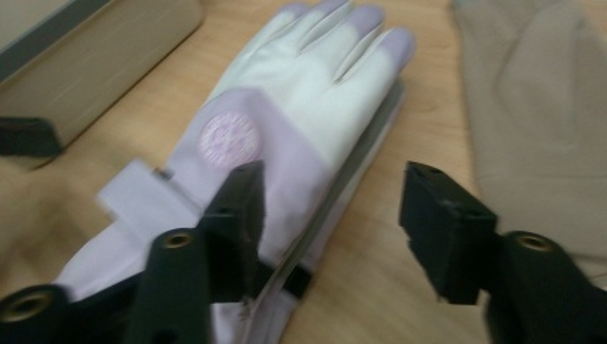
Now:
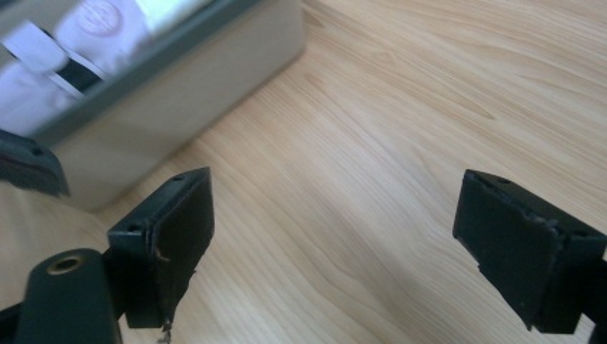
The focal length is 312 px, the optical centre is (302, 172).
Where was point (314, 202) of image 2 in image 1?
hidden
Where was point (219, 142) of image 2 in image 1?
[141, 96]
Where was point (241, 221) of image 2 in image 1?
[160, 139]
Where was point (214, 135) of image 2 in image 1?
[136, 93]
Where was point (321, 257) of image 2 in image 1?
hidden
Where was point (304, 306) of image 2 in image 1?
hidden
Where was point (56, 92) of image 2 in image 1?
out of view
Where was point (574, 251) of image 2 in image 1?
on the gripper
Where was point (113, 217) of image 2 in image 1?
[57, 167]
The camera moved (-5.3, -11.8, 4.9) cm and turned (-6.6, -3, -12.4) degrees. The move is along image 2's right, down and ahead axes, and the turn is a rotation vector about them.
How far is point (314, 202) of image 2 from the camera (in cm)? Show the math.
Match in image 1: hidden, so can't triangulate
Estimated depth ~ 21.7 cm
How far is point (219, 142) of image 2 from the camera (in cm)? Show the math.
Match in image 1: (141, 96)
Lens distortion: small
Without the rotation = (141, 96) rotated by (6.6, 3, 12.4) degrees = (179, 27)
Shift in y = 27 - 142 = -115 px
Pixels from centre = 27 - 172 = -145 px
Depth = (focal length * move down - pixels from centre * move ahead) / shift = (312 * (-11.8) - (-145) * 4.9) / (-115) = (-3681.6 - (-710.5)) / (-115) = -2971.1 / (-115) = 25.8 cm
